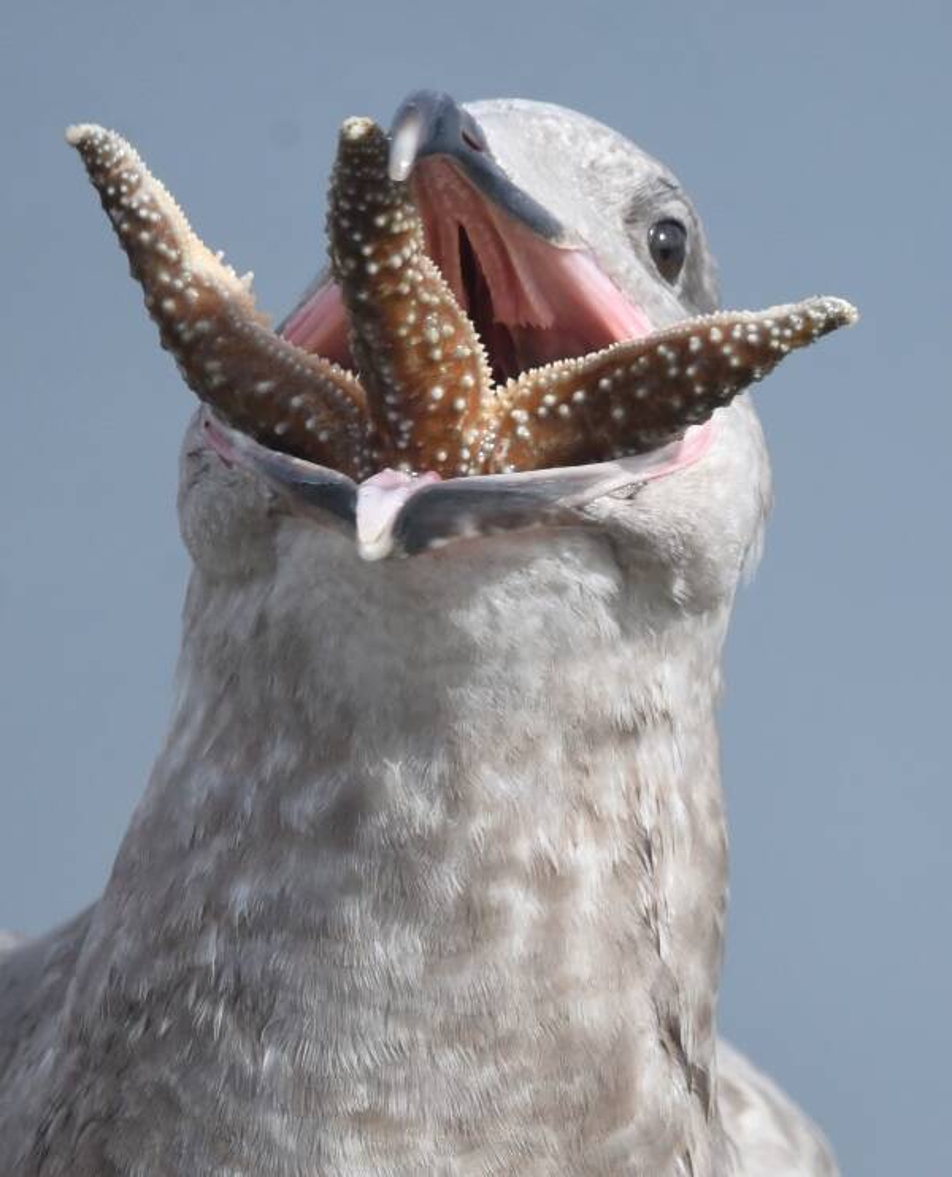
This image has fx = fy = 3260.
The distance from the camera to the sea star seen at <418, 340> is 47.5 centimetres.
